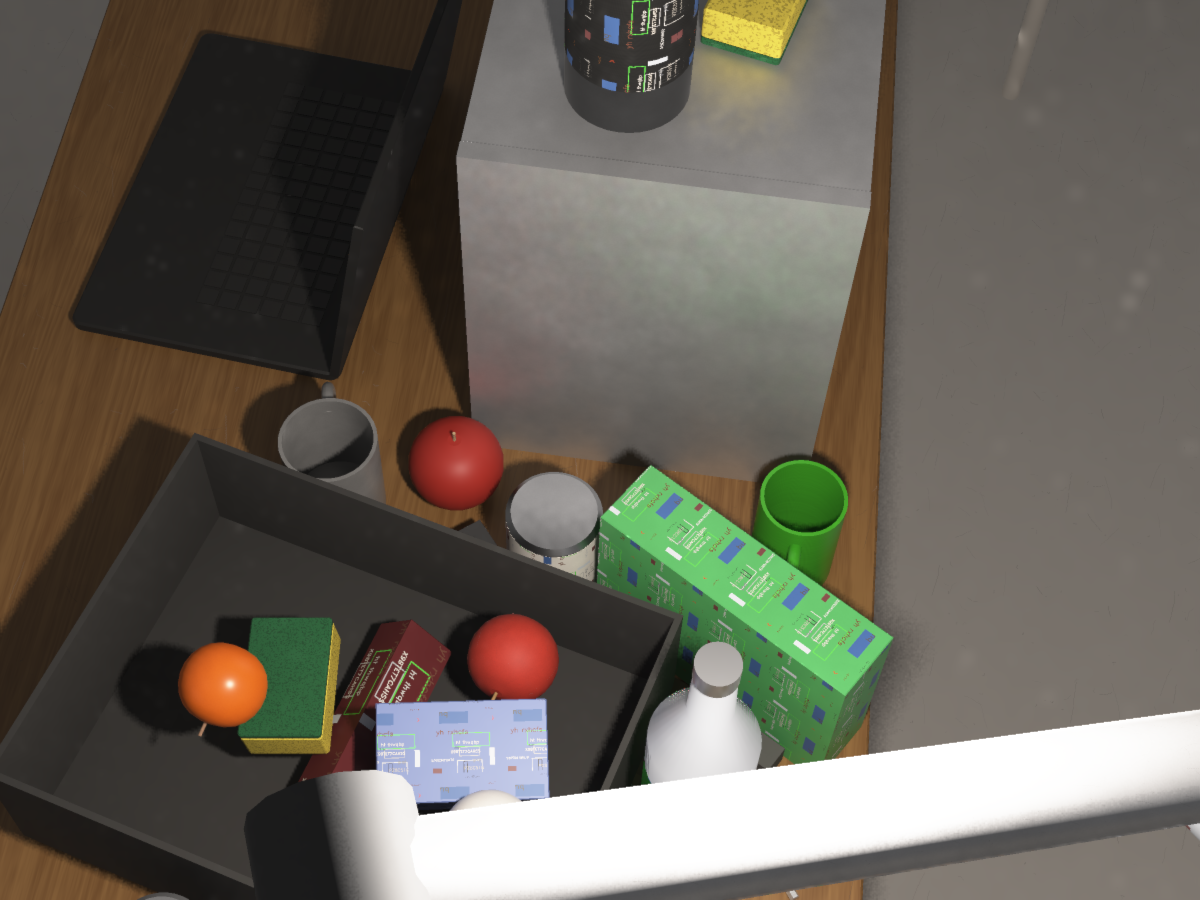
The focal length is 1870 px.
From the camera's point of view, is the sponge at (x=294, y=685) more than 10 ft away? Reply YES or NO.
NO
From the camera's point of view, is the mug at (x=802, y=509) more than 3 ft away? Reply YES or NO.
YES
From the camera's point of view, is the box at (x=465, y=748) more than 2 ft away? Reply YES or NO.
YES
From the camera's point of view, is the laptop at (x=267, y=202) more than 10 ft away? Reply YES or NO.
NO
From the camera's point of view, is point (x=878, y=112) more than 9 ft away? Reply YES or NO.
NO
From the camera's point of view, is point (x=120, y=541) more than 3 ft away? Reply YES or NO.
YES
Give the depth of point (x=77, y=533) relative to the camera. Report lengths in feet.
Roughly 5.0 ft.
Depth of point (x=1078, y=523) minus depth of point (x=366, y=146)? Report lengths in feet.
Estimated 2.7 ft.
